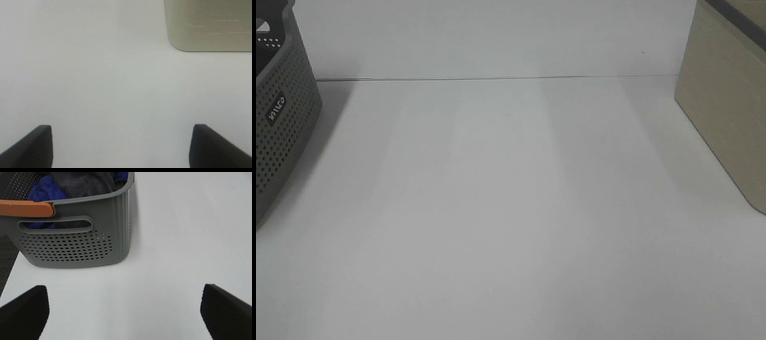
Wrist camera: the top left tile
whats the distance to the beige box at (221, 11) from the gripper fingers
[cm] 27.1
